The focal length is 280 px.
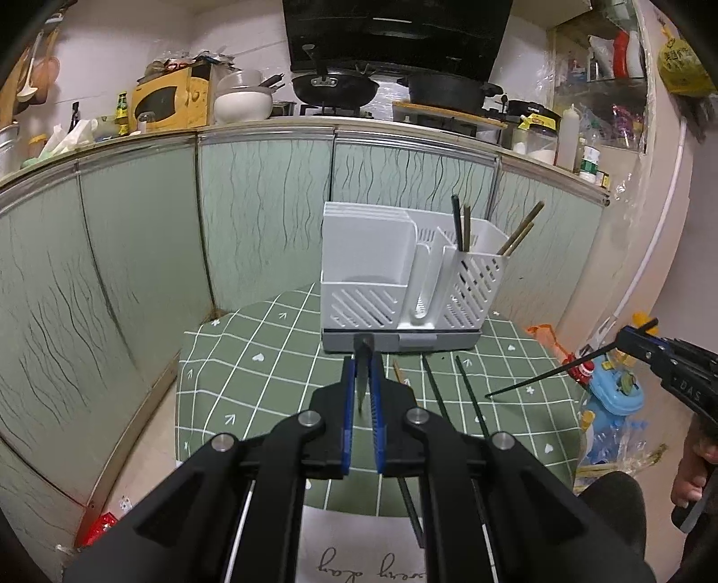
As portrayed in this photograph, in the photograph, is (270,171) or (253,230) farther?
(253,230)

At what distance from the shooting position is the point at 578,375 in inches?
22.19

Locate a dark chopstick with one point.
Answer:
(548, 375)

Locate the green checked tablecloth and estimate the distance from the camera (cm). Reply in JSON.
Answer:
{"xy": [251, 386], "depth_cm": 30.4}

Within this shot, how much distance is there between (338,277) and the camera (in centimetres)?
33.7

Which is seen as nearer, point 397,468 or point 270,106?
point 397,468

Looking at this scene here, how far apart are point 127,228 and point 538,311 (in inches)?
50.01

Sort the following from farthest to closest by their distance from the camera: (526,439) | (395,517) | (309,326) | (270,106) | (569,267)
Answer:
(569,267) → (270,106) → (309,326) → (526,439) → (395,517)

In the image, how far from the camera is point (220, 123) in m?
0.634

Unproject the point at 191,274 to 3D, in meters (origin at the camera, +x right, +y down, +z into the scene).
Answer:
(-0.569, -0.080, 0.810)

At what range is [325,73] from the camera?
64.8cm

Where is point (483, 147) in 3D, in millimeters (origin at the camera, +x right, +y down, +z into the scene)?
(331, -403, 602)

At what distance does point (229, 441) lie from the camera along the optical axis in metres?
0.065

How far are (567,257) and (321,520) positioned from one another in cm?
95.0

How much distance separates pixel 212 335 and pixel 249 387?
12.0 centimetres

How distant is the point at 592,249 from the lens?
680 millimetres

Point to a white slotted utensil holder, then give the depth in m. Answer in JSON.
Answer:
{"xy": [404, 277], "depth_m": 0.328}

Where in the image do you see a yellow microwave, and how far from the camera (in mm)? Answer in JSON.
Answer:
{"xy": [173, 98], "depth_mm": 675}

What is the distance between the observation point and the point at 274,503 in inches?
1.82

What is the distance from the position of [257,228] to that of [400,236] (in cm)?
62.7

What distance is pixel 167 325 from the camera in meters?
0.705
